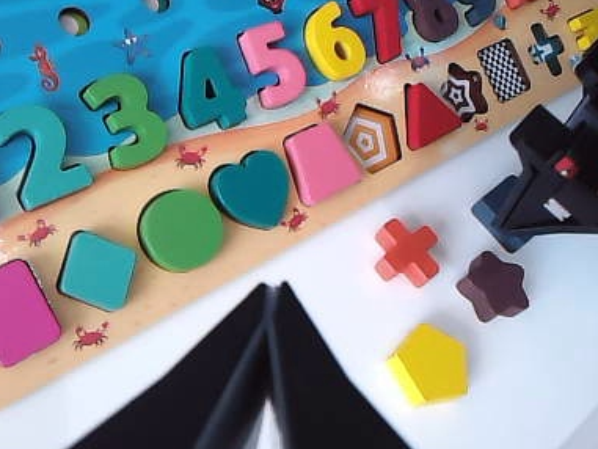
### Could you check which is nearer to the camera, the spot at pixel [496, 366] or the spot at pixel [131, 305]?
spot at pixel [131, 305]

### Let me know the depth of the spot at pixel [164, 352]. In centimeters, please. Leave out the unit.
28.7

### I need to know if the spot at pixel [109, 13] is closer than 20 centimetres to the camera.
nope

